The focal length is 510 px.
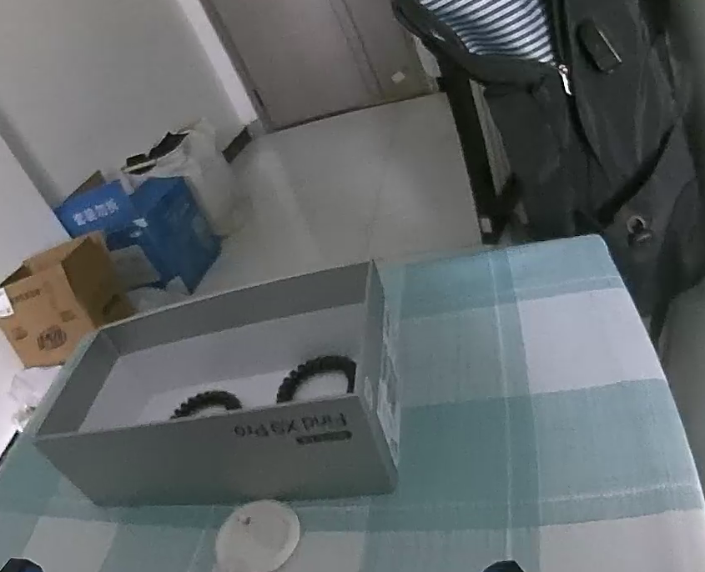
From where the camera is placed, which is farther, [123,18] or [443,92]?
[443,92]

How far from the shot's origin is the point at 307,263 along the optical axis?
129.8cm

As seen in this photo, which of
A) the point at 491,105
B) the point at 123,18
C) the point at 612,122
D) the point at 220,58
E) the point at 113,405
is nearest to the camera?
the point at 113,405

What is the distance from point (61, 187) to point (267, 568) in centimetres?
142.3

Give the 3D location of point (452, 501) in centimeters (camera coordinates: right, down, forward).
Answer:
(4.4, 8.7, 19.9)

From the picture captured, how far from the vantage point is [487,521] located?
18.6cm

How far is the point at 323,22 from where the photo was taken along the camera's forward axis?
2.174m

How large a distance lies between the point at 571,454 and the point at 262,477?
0.138 meters

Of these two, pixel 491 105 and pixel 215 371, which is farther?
pixel 491 105

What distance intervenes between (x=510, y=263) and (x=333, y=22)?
221.1 cm

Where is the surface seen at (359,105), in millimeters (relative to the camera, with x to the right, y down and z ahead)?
(58, -883, 2401)

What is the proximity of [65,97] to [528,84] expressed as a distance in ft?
4.825

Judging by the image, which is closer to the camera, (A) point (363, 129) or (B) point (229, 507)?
(B) point (229, 507)

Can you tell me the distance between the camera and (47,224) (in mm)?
1191

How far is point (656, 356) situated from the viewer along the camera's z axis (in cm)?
22.8

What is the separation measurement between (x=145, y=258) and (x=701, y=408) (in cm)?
125.3

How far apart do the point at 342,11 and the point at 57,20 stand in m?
1.232

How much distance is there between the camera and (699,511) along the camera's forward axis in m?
0.156

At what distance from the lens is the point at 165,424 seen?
199 mm

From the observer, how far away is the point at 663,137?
1.068ft

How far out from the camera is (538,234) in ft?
1.450

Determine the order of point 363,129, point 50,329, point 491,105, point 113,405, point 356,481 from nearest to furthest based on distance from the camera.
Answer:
point 356,481, point 113,405, point 491,105, point 50,329, point 363,129

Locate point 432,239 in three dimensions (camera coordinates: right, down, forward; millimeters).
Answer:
(191, -114, 1220)
